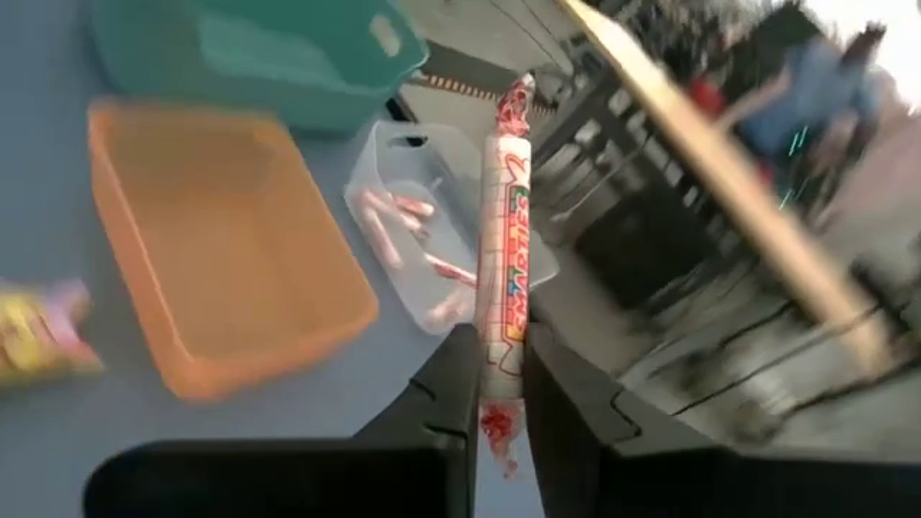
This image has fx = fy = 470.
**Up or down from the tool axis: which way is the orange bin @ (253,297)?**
down

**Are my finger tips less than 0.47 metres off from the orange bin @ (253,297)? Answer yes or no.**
yes

